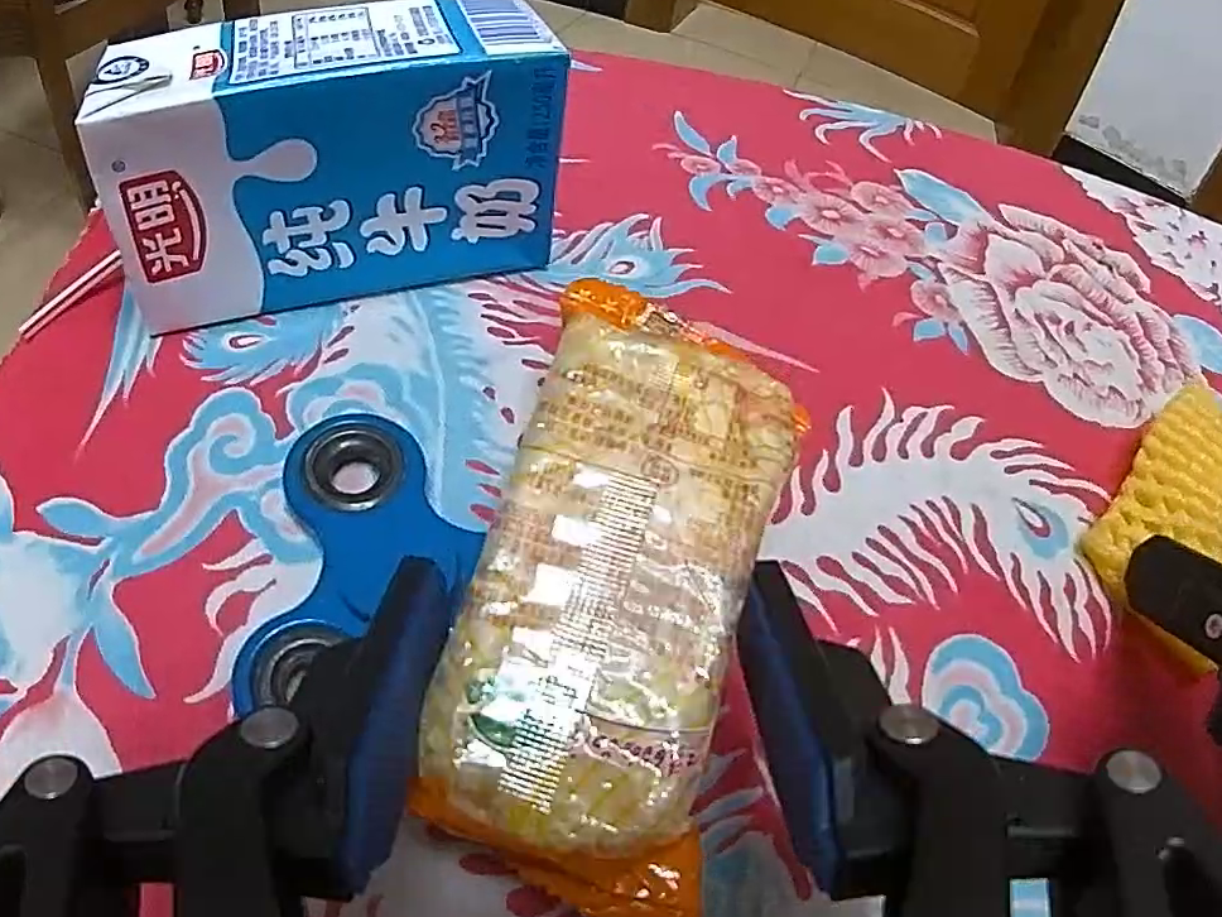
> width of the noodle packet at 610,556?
3.8 cm
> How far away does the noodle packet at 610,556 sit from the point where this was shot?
Around 11.0 cm.
